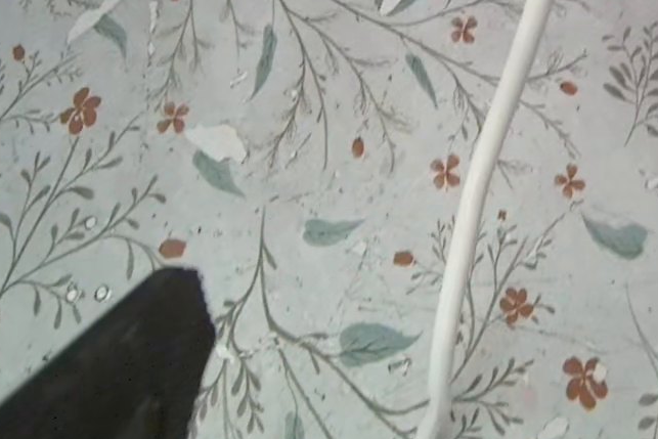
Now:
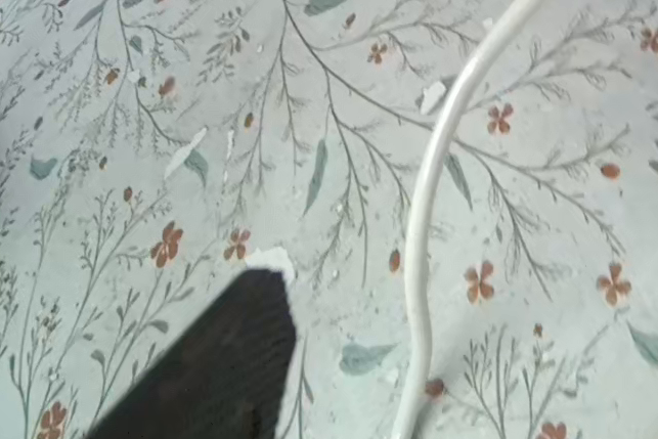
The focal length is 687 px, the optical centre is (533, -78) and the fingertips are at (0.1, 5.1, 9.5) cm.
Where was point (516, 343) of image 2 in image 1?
[481, 224]
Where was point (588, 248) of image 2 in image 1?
[548, 151]
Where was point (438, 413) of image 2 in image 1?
[408, 280]
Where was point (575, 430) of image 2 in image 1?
[535, 294]
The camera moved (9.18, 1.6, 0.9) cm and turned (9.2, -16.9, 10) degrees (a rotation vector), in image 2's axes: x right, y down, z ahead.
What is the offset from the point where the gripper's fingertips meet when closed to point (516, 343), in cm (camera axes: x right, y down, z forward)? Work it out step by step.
Same point in image 1: (481, 224)
Lens distortion: small
Corrected for the turn = (481, 224) rotated by (-9.2, 16.9, -10) degrees = (762, 367)
Disparity in x = 762 − 516 = 246 px
Pixels from centre = 762 − 533 = 229 px
Depth = (focal length × move right − pixels from centre × move ahead) / disparity = (687 × 9.18 − 229 × 0.9) / 246 = (6306.66 − 206.1) / 246 = 6100.56 / 246 = 24.8 cm
Right of the camera ≈ -0.6 cm
Down from the camera ≈ 14.2 cm
Offset = (right, down, depth) − fingertips = (-0.6, 14.2, 24.8) − (0.1, 5.1, 9.5) = (-0.7, 9.1, 15.3) cm
Is that point where the fingertips would close? no
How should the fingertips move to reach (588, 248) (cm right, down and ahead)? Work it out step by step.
Same point in image 1: (548, 151)
Lens distortion: small
Corrected for the turn = (548, 151) rotated by (-9.2, 16.9, -10) degrees = (824, 275)
Disparity in x = 824 − 588 = 236 px
Pixels from centre = 824 − 533 = 291 px
Depth = (focal length × move right − pixels from centre × move ahead) / disparity = (687 × 9.18 − 291 × 0.9) / 236 = (6306.66 − 261.9) / 236 = 6044.76 / 236 = 25.6 cm
Right of the camera ≈ 2.1 cm
Down from the camera ≈ 11.3 cm
Offset = (right, down, depth) − fingertips = (2.1, 11.3, 25.6) − (0.1, 5.1, 9.5) = (2.0, 6.2, 16.1) cm
Is that point where the fingertips would close? no
